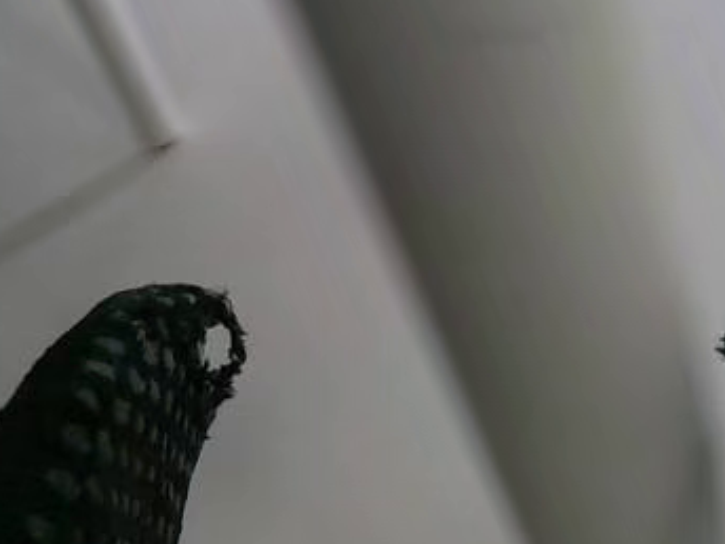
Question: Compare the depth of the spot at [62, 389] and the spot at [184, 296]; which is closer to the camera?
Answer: spot at [62, 389]

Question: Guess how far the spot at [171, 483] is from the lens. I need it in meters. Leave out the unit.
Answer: 0.083

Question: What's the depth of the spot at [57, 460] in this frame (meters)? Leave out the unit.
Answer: 0.067

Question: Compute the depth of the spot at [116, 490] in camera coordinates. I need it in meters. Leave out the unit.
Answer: 0.072

